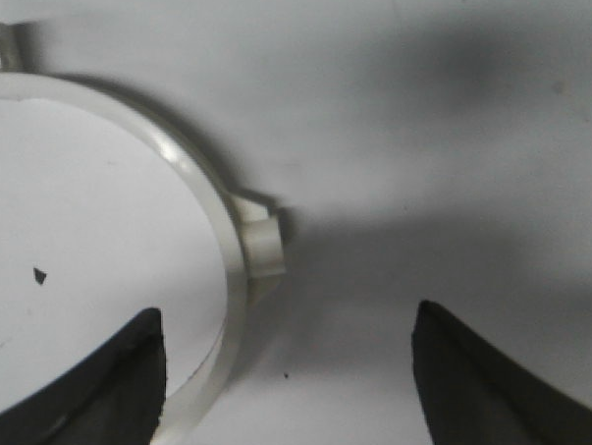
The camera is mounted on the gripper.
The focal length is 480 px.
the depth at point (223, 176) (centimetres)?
Maybe 15.8 cm.
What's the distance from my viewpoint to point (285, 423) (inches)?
Maybe 6.9 in.
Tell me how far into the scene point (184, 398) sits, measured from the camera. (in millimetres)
Maybe 162 mm.
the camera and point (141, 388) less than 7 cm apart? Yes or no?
No.
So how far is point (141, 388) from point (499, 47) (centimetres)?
Somewhere around 14.4 cm.
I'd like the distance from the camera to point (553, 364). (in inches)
The camera is 7.0 in from point (553, 364).
